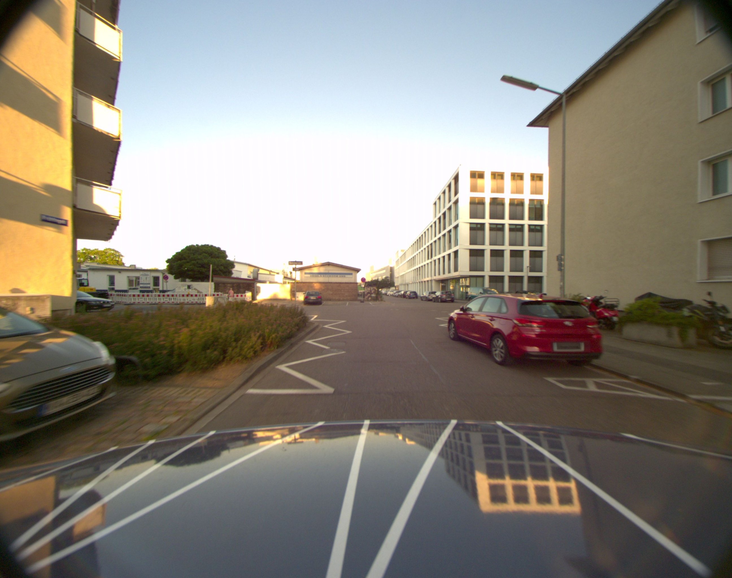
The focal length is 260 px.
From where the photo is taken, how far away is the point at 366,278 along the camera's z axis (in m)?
29.6

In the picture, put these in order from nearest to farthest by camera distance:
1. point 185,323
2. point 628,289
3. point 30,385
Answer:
point 30,385, point 185,323, point 628,289

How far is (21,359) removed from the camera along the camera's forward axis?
270 cm

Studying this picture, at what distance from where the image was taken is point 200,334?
5376 millimetres

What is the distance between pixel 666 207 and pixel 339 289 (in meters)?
26.8

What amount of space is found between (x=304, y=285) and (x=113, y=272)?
27.4m

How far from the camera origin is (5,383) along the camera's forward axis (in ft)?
7.70

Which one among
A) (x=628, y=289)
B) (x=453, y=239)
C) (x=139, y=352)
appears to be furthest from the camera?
(x=453, y=239)

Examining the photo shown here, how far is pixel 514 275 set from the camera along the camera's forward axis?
33.6 m

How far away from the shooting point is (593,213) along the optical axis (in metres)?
12.6

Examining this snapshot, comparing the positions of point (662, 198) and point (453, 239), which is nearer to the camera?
point (662, 198)

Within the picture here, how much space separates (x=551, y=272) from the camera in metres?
15.2

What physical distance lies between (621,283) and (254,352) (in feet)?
49.0

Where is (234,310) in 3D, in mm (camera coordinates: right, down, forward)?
(-4889, 697, 9477)

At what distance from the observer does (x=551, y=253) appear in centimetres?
1522

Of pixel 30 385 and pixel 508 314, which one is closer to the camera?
pixel 30 385

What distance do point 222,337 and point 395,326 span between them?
773 centimetres

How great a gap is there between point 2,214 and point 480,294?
99.7ft

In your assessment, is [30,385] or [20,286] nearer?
[30,385]

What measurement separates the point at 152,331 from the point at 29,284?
4.77 m

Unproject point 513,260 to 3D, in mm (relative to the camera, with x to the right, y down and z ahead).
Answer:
(19343, -4107, 33971)

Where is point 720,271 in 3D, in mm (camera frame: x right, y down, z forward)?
(11729, -667, 8535)

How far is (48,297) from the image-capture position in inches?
285
